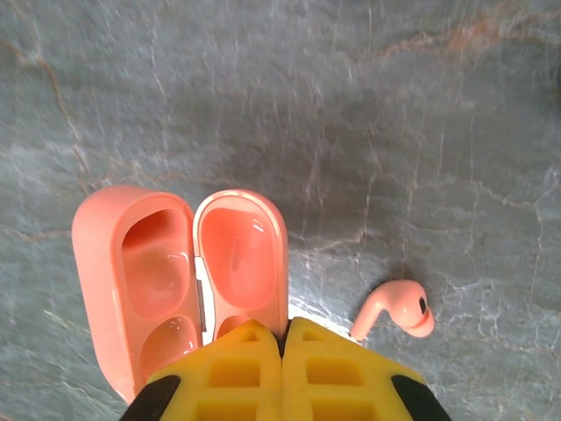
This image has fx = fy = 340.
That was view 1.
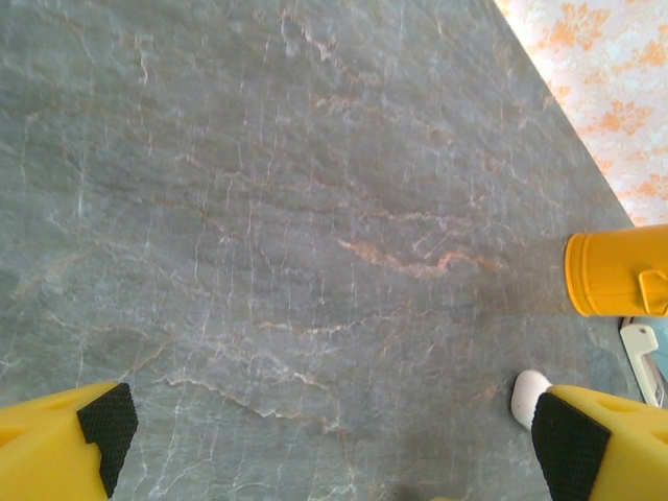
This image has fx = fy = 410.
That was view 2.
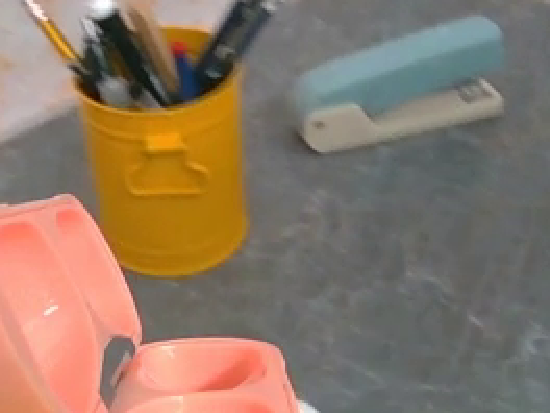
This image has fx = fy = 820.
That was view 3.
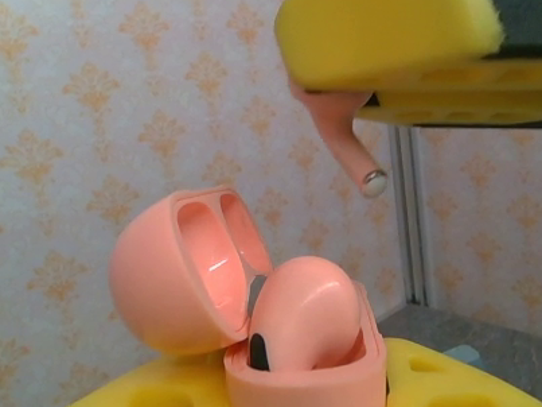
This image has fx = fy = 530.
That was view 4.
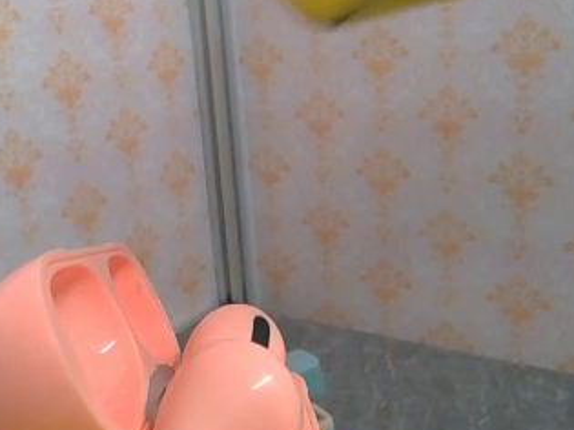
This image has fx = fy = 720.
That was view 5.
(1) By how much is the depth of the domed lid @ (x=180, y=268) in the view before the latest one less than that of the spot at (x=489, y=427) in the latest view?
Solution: 518 mm.
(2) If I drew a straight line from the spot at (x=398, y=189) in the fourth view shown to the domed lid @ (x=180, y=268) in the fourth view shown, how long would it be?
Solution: Approx. 850 mm.
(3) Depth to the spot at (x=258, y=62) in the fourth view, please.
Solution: Approx. 695 mm.
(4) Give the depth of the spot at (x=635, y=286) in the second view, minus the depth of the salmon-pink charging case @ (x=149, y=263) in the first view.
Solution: 300 mm.
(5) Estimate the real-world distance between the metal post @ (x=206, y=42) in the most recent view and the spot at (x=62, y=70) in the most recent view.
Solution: Approx. 197 mm.
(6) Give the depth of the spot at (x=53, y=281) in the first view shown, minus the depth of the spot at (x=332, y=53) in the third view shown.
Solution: -527 mm.
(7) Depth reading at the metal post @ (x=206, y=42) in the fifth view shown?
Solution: Approx. 806 mm.
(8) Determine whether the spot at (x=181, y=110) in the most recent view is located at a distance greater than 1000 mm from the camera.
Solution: No.
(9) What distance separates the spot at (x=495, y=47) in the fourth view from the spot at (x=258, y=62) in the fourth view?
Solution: Approx. 647 mm.
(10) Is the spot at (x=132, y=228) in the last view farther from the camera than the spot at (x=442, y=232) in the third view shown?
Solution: Yes.
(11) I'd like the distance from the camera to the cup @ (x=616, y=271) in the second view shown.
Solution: Approx. 392 mm.
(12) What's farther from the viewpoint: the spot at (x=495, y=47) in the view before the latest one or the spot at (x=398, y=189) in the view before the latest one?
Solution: The spot at (x=398, y=189) in the view before the latest one.
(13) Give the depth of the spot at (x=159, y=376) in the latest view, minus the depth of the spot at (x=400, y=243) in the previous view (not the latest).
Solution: -823 mm.
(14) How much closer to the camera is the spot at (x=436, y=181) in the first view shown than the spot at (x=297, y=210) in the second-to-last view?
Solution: 642 mm.
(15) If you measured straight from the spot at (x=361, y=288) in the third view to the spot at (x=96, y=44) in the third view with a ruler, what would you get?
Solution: Approx. 202 mm.
